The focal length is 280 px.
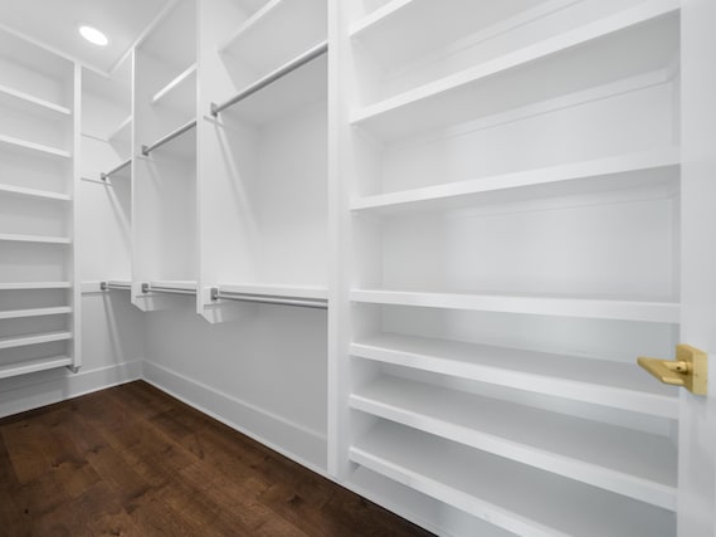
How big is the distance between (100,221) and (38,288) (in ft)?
2.12

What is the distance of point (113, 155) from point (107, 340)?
161 centimetres

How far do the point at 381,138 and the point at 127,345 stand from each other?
9.20ft

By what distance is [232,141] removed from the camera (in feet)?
4.77

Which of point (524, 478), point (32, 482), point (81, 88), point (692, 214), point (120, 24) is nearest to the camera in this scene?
point (692, 214)

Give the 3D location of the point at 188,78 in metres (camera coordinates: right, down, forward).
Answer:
(-0.97, -1.08, 1.55)

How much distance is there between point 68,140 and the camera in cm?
200

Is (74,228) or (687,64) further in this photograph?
(74,228)

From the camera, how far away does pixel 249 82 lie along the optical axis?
4.89 ft

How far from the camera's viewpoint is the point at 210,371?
6.26 feet

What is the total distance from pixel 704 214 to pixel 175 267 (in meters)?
2.36

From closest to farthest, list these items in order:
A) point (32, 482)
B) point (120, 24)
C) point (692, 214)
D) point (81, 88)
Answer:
point (692, 214) → point (32, 482) → point (120, 24) → point (81, 88)

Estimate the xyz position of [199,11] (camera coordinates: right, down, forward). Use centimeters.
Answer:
(-76, -123, 130)

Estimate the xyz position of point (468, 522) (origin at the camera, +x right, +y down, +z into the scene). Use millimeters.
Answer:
(385, 896, 1013)

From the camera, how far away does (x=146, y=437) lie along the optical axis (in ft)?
5.24

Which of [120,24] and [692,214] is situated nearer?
[692,214]

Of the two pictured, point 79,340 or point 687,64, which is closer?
point 687,64

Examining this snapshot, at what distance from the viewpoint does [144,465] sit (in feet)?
4.47

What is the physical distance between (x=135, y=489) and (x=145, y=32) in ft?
8.20

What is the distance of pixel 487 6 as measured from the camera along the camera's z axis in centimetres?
87

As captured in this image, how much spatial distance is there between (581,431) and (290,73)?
1.56 meters

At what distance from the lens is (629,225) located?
0.77 metres

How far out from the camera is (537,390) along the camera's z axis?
648mm
